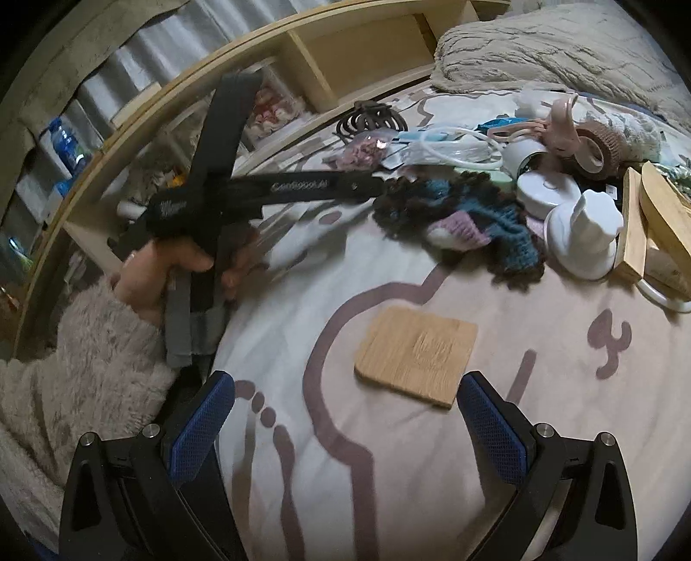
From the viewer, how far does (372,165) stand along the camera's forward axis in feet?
0.813

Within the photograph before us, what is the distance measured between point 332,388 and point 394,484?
0.193 ft

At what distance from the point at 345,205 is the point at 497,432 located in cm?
21.9

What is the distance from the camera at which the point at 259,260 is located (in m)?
0.237

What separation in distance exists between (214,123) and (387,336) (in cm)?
15.8

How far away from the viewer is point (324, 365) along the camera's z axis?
0.143 meters

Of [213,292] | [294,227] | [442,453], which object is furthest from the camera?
[294,227]

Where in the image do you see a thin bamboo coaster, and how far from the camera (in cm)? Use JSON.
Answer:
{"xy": [417, 354], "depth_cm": 12.0}

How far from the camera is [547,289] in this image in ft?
0.375

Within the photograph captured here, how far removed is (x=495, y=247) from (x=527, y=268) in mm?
23

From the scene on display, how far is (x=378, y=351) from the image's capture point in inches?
5.10

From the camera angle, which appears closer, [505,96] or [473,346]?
[473,346]

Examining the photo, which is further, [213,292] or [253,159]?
[253,159]

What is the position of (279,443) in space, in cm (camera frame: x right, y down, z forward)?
(-3.7, 7.8, 12.4)

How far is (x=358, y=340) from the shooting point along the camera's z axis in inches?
5.72

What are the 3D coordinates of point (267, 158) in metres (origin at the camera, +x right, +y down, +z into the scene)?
(-0.182, -0.318, 0.528)

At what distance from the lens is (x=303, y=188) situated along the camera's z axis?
14.7cm

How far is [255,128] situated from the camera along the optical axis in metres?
0.544
